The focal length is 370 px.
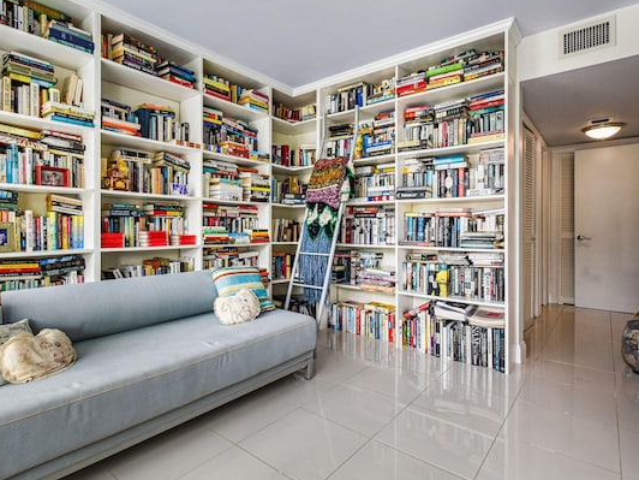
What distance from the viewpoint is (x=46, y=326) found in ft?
5.69

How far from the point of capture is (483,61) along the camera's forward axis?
2.96 metres

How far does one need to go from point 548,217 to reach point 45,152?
5730 mm

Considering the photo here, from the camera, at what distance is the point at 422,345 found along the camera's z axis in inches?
129

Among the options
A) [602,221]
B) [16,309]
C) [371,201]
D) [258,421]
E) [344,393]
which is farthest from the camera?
[602,221]

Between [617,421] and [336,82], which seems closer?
[617,421]

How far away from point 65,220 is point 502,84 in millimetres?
3413

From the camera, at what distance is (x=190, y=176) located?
10.4ft

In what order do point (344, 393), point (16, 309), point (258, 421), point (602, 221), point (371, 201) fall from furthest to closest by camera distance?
point (602, 221) → point (371, 201) → point (344, 393) → point (258, 421) → point (16, 309)

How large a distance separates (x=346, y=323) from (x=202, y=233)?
170 cm

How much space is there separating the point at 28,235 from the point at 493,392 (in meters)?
3.13

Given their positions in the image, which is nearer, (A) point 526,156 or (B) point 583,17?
(B) point 583,17

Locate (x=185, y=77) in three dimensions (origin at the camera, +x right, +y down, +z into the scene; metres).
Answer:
(-1.12, -1.34, 3.02)

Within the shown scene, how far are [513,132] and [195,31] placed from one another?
260cm

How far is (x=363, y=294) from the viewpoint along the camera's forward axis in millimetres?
4042

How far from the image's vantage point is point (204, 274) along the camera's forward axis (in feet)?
8.66

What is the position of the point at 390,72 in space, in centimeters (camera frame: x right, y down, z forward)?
(66, -155, 352)

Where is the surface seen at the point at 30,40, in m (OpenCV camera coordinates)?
(-1.79, -1.23, 2.19)

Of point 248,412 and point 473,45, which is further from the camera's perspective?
point 473,45

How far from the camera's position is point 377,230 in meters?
3.64

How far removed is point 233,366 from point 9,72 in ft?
7.41

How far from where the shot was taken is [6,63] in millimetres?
2187

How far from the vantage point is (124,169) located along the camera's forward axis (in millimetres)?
2695
